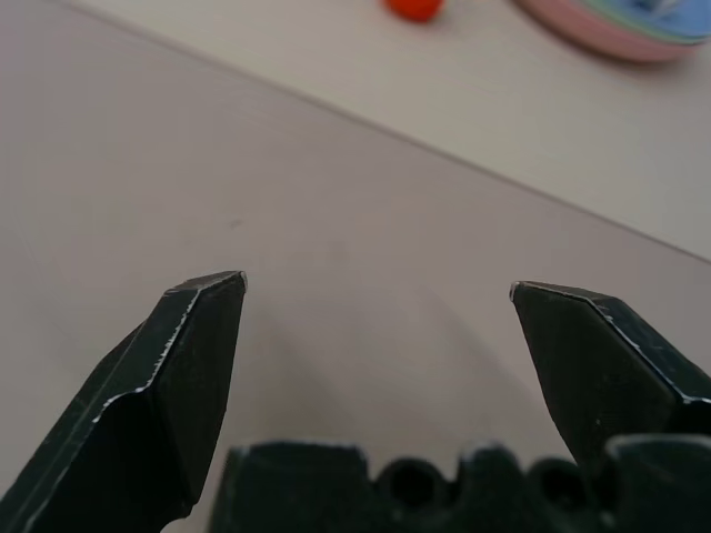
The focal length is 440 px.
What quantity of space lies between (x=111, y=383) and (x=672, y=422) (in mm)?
75

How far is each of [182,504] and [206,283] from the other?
0.04m

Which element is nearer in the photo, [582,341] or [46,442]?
[46,442]

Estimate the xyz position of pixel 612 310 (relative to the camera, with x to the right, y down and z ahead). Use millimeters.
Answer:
(43, 8, 72)

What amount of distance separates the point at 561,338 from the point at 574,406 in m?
0.01

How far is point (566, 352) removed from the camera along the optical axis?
3.17 inches

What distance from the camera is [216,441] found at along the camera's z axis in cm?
7.7

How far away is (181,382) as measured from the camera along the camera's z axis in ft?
0.21

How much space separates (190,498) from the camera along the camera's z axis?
0.218ft

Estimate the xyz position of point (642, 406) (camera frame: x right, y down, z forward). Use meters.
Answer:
(0.042, 0.021, 0.062)

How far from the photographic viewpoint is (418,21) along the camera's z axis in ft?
1.01

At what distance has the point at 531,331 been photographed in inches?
3.74

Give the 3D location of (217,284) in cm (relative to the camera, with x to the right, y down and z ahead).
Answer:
(-2.5, 0.4, 8.3)

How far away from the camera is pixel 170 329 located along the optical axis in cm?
6.6

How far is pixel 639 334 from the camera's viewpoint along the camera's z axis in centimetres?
6.7

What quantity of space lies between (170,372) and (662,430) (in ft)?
0.22

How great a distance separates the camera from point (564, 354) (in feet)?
0.27

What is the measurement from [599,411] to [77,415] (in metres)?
0.08
